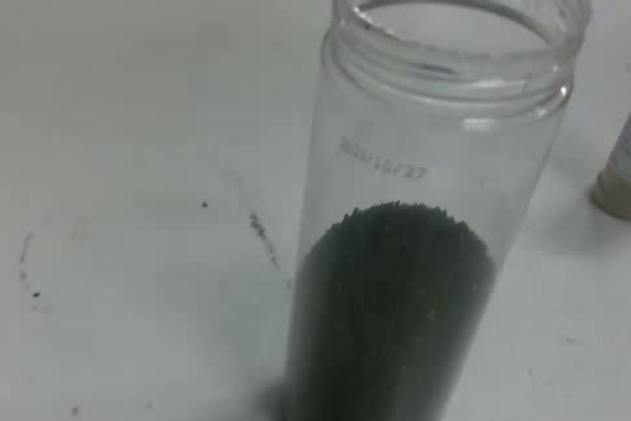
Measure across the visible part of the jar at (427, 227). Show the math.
True span ≈ 6.2 cm
Edges: (303, 196), (509, 248)
Span in pixels = √((509 − 303)² + (248 − 196)²) = 212 px
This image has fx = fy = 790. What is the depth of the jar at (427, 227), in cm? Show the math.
Depth = focal length × true span / span in pixels = 790 × 6.2 / 212 = 23.1 cm
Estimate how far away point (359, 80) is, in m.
0.19
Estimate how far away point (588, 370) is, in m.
0.34
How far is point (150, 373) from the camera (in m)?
0.34
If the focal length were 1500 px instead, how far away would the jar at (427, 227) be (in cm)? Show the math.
Depth = focal length × true span / span in pixels = 1500 × 6.2 / 212 = 43.9 cm
